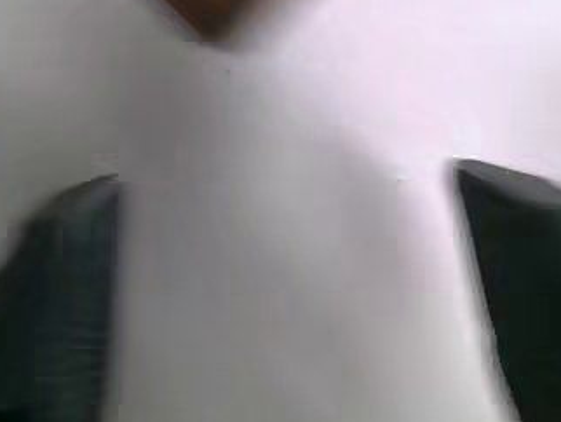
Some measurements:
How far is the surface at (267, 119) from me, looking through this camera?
approximately 13.7 cm
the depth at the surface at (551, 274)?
approximately 7.8 cm
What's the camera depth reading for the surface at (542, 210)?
approximately 8.0 cm
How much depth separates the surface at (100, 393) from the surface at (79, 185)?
approximately 2.4 cm
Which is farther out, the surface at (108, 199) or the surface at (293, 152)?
the surface at (293, 152)
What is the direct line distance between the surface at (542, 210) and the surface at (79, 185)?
approximately 6.4 cm
